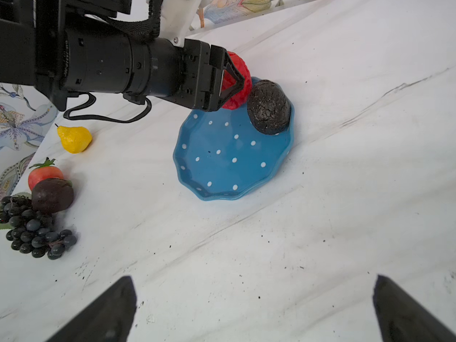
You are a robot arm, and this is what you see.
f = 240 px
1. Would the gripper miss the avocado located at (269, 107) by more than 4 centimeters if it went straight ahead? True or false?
False.
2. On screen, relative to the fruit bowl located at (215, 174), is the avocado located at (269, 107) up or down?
up
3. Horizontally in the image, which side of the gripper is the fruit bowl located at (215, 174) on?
left
